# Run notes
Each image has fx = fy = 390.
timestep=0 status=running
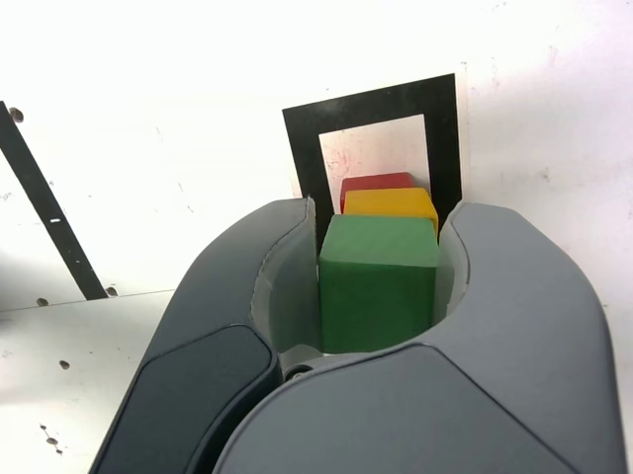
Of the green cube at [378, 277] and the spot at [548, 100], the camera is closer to the green cube at [378, 277].
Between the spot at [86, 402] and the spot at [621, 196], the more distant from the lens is the spot at [86, 402].
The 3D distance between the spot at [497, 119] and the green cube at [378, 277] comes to 6 inches.
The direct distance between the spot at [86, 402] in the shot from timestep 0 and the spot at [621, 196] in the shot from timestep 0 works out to 18 inches.
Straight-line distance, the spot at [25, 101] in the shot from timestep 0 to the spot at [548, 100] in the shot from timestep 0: 12 inches.
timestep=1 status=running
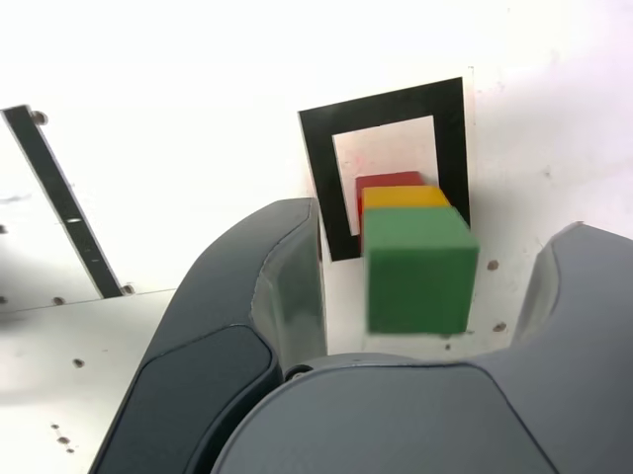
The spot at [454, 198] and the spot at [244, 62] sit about 6 inches from each other.
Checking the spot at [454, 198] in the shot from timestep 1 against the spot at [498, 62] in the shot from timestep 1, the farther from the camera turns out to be the spot at [454, 198] in the shot from timestep 1.
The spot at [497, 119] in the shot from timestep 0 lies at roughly 9 inches from the camera.
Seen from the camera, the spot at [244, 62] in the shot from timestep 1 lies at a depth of 9 inches.
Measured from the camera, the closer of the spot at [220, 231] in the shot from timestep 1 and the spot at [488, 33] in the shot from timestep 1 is the spot at [488, 33] in the shot from timestep 1.
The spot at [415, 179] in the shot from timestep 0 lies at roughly 9 inches from the camera.
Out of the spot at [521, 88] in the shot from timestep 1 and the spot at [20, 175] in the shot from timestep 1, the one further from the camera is the spot at [20, 175] in the shot from timestep 1.
